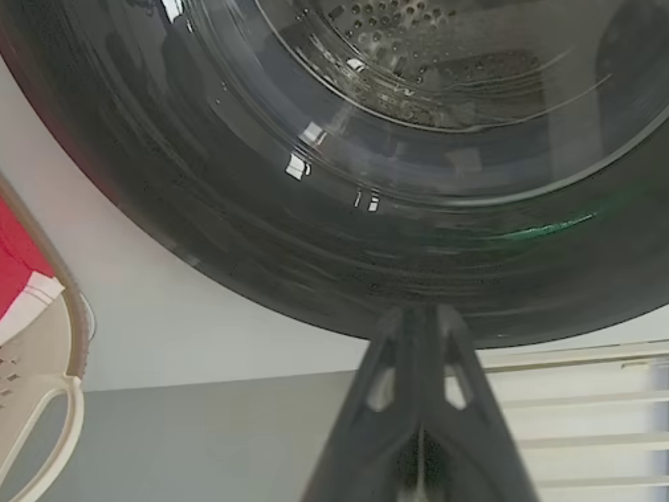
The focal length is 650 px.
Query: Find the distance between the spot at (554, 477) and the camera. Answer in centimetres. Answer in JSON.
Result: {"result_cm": 188.1}
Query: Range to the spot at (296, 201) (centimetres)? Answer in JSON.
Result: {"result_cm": 45.5}
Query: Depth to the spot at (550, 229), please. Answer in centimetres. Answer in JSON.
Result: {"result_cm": 42.3}
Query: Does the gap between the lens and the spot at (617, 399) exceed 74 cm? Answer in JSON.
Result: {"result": true}
